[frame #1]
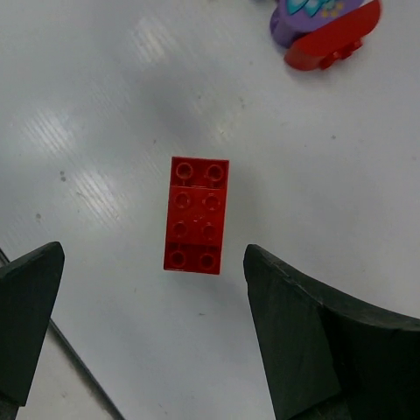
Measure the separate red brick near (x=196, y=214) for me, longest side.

6.2 centimetres

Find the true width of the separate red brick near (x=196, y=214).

3.1 centimetres

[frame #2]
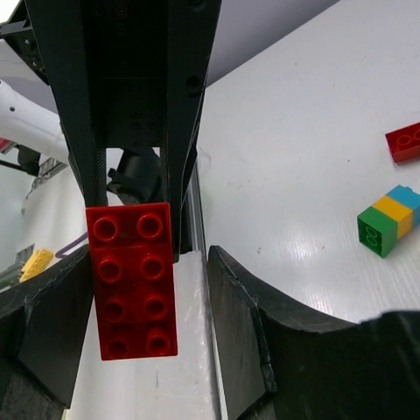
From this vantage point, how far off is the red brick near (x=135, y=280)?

12.9 centimetres

